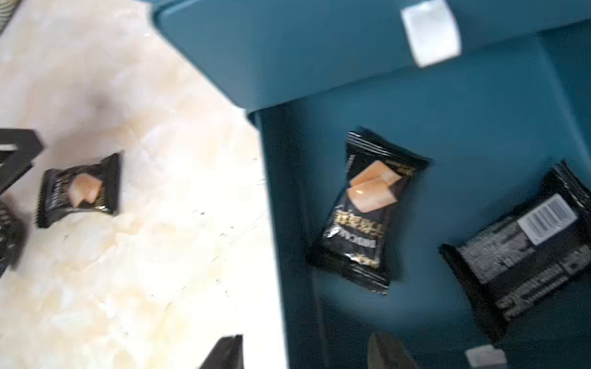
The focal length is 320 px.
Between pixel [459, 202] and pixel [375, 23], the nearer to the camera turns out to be pixel [375, 23].
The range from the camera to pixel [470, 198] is 0.199 meters.
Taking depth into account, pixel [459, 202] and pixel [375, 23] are 0.125 meters apart.
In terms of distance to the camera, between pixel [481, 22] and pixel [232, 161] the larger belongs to pixel [232, 161].
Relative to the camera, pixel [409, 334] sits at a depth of 0.195 meters.
